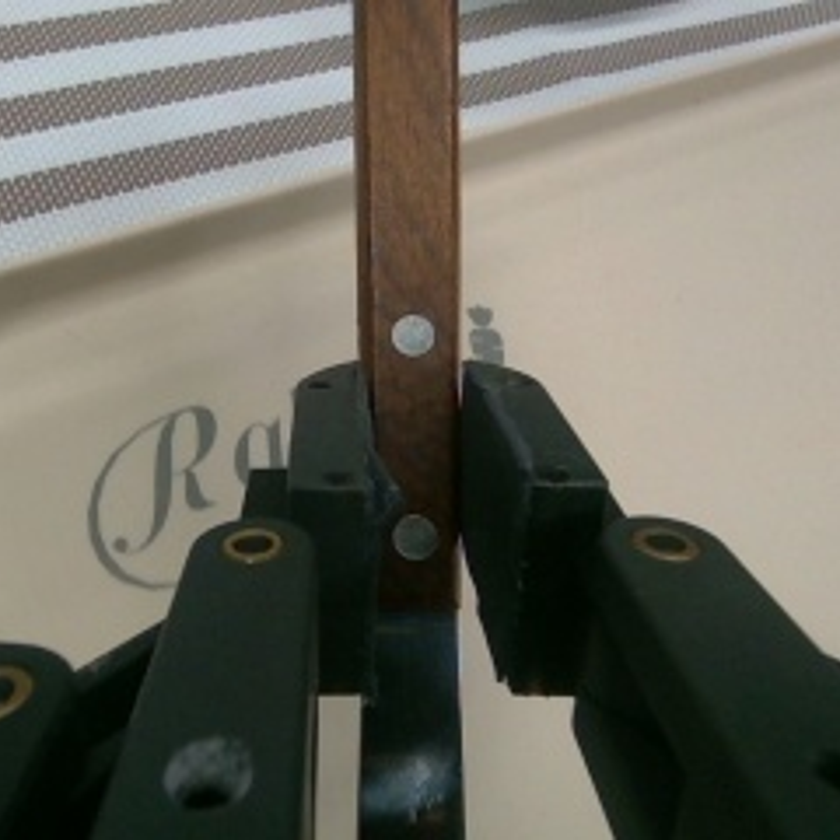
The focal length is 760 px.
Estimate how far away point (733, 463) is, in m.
0.18
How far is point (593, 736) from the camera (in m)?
0.08
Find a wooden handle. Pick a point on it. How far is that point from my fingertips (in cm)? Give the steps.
Where the fingertips would meet: pixel (403, 433), depth ≈ 11.2 cm
Wooden handle: pixel (421, 271), depth ≈ 9.7 cm
Ahead = object depth − fingertip depth = 9.7 − 11.2 = -1.5 cm
Right of the fingertips ≈ 0.1 cm
Down from the fingertips ≈ -2.1 cm
Distance = √(ahead² + right² + down²) = √((-1.5)² + 0.1² + (-2.1)²) = 2.6 cm
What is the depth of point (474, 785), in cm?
13.9
